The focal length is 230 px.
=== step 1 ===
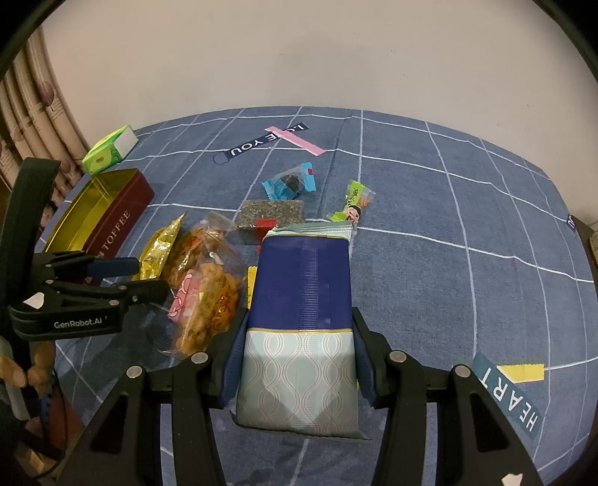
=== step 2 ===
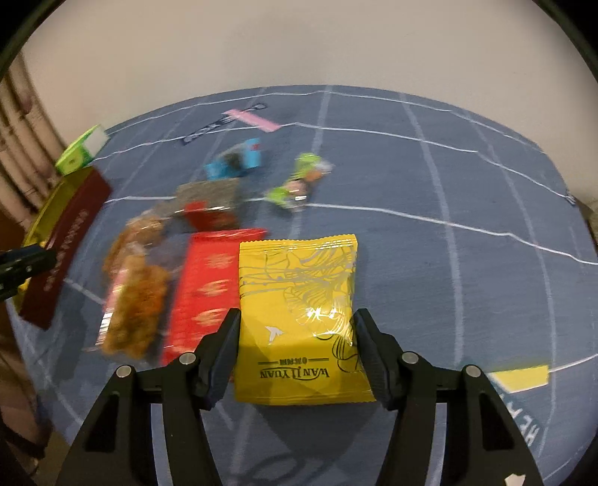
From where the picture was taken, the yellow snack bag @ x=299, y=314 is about 10.8 cm away.
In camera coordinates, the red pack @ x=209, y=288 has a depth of 14.0 cm.
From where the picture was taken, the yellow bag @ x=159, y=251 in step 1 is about 18.0 cm away.
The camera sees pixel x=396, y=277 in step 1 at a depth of 18.5 cm.
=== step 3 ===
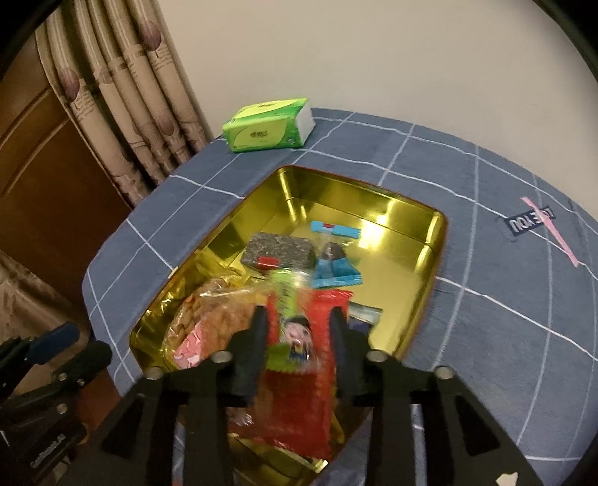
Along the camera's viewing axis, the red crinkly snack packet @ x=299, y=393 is 10.2 cm out.
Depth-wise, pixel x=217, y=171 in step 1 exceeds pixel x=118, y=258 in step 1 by 11.6 cm.
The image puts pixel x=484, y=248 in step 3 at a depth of 18.1 cm.
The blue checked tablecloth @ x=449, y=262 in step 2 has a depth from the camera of 14.6 cm.
